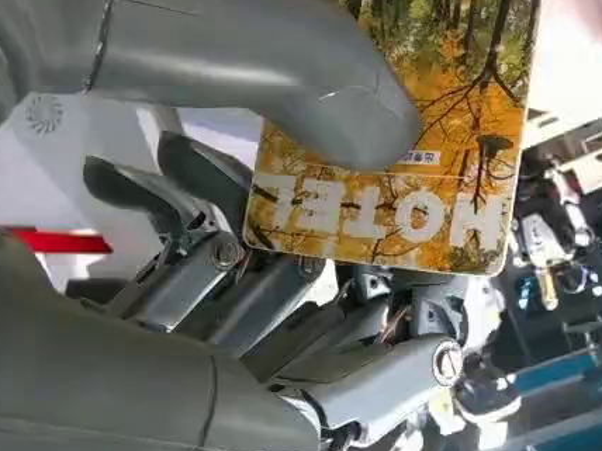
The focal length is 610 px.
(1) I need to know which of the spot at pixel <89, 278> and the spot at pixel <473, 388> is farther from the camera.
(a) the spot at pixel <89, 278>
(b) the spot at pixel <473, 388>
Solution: b
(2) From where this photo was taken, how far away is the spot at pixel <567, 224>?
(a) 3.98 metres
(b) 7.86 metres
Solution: a
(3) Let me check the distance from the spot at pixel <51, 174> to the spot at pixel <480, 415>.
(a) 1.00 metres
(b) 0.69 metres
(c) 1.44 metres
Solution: c
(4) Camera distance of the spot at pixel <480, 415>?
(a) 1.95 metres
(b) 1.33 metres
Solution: a
